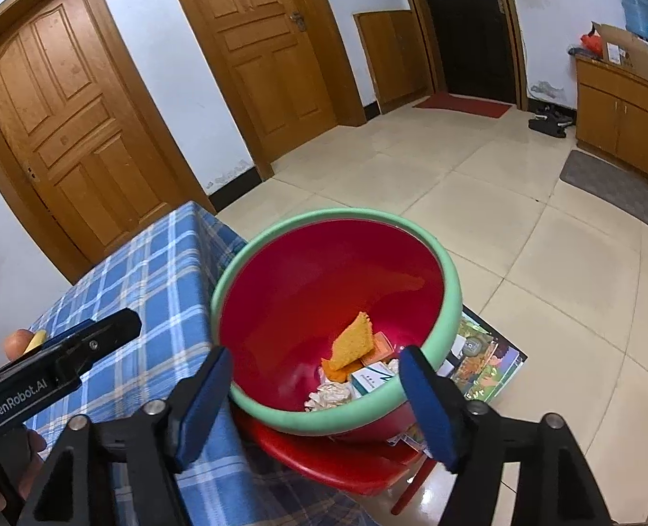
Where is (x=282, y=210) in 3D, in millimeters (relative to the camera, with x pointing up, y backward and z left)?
(271, -1472, 211)

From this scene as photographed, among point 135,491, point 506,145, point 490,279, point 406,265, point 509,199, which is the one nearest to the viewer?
point 135,491

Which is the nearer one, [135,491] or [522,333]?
[135,491]

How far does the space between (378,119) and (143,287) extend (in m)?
2.24

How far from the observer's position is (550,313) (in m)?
0.66

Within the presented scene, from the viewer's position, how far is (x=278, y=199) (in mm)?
1573

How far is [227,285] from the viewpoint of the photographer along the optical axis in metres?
0.31

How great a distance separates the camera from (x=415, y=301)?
1.209 feet

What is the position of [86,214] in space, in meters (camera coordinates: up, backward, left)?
(0.319, -1.339, 1.460)

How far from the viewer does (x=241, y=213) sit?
1.59m

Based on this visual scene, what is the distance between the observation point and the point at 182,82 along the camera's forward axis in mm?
1210

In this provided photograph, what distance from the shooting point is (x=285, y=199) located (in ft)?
5.08

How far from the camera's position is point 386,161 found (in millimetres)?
1553

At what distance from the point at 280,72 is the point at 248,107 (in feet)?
1.18

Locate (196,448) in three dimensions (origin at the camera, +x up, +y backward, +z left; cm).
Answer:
(-5.4, -6.6, 3.7)

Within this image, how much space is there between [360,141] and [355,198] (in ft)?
2.39

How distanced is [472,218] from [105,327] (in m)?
1.17

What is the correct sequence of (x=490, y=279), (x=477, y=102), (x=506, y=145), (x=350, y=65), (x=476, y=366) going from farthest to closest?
1. (x=477, y=102)
2. (x=350, y=65)
3. (x=506, y=145)
4. (x=490, y=279)
5. (x=476, y=366)

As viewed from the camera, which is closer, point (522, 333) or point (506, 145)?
point (522, 333)

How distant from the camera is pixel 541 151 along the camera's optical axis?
4.055 ft

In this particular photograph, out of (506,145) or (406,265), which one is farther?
(506,145)

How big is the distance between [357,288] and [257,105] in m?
1.80

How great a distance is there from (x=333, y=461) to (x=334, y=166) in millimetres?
1637
